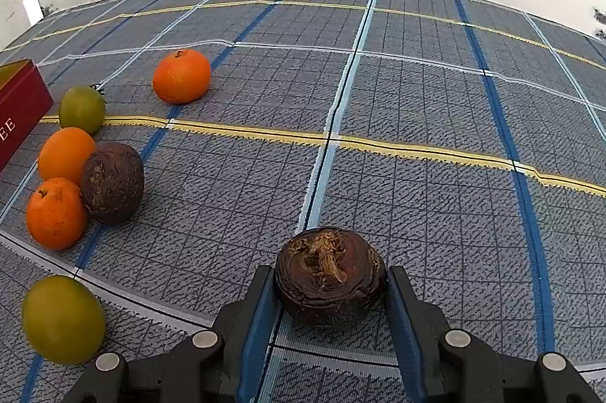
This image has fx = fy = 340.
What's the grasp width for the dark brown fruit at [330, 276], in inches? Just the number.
1.5

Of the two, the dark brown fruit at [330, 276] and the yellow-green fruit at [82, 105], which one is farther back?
yellow-green fruit

